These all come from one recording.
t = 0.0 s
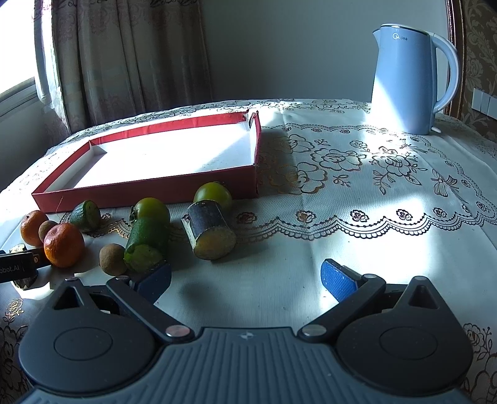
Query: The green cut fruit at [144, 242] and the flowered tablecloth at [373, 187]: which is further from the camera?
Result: the flowered tablecloth
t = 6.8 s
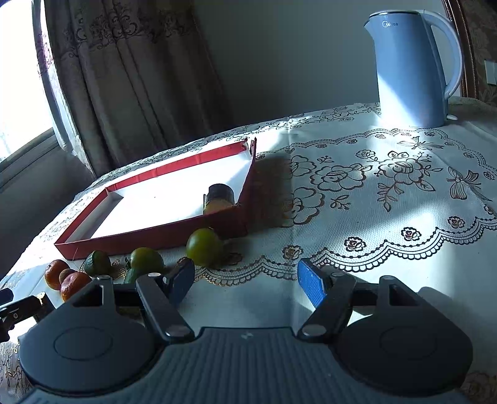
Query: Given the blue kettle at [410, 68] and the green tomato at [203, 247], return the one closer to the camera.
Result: the green tomato
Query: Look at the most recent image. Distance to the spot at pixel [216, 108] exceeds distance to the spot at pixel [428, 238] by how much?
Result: 1.131 metres
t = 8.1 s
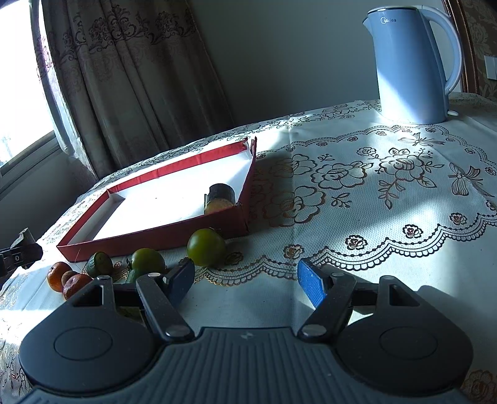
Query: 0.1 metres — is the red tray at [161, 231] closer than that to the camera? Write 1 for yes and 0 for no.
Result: 0
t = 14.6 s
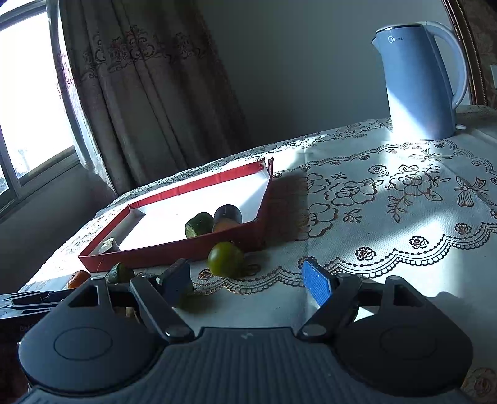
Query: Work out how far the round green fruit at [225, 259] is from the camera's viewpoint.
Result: 0.208 metres
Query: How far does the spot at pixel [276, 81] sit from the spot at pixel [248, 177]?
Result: 0.973 metres
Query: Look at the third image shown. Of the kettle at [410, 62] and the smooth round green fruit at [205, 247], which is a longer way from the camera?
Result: the kettle
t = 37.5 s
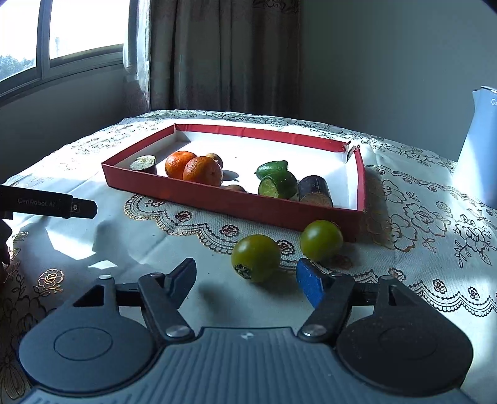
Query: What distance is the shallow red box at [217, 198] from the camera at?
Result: 0.224 metres
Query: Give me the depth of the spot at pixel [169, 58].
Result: 0.686 metres
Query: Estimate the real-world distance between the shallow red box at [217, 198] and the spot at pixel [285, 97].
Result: 1.193 metres
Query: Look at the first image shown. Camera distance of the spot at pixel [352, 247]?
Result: 0.171 metres
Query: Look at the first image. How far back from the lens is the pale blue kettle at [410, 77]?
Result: 0.322 metres
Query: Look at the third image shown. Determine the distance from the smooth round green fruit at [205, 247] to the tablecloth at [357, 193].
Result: 0.161 metres
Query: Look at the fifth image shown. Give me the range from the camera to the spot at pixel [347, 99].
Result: 1.048 metres
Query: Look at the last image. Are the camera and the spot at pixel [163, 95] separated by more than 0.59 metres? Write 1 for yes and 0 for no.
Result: 1
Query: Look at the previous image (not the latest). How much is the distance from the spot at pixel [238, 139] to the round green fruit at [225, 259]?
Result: 1.255 metres
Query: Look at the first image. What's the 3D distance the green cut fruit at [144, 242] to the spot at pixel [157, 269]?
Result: 0.053 metres
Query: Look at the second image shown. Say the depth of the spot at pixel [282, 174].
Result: 0.313 metres
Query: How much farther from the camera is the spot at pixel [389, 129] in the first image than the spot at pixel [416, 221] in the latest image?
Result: 0.161 metres
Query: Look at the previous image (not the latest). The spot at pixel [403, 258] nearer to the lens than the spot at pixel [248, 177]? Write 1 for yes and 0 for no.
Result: 1
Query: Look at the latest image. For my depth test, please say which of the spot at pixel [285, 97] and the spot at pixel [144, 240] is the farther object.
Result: the spot at pixel [285, 97]
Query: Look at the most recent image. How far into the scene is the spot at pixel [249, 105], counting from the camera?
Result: 1.010 metres
